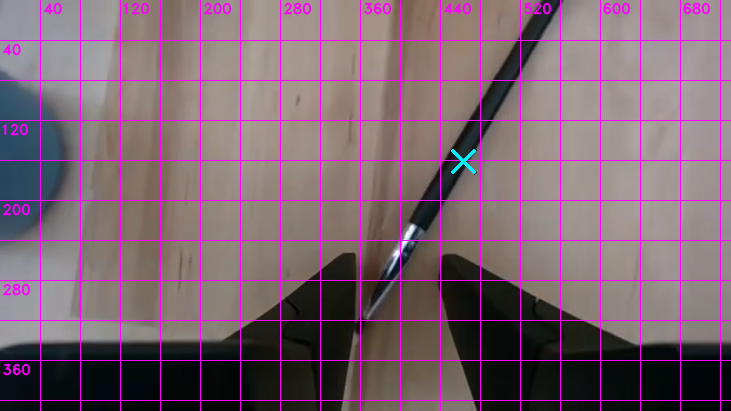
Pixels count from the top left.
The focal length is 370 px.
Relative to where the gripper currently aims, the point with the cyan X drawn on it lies 1.6 cm right and 3.3 cm up.
